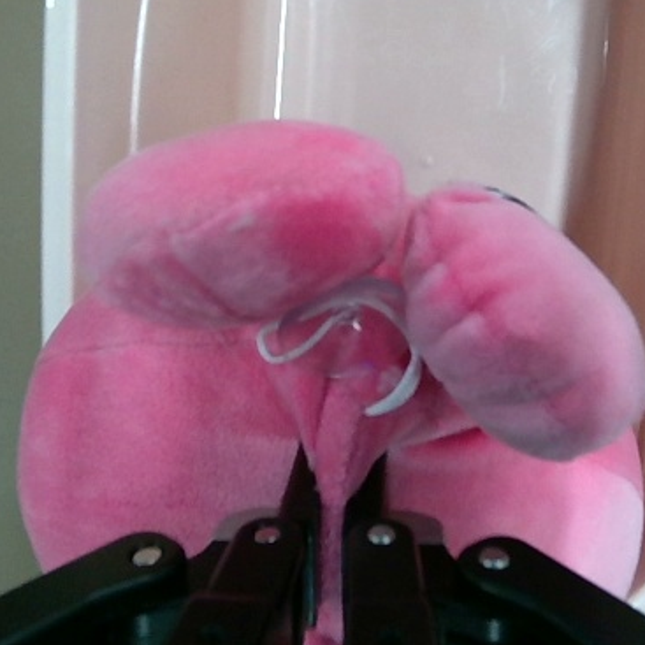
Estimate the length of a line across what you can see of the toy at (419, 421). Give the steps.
Actual span: about 14.1 cm
Edge pixels: (71, 309), (640, 493)
Span in pixels = sqrt((640 - 71)^2 + (493 - 309)^2) = 598 px
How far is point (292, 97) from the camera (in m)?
0.36
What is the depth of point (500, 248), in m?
0.13
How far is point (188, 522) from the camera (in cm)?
14.3
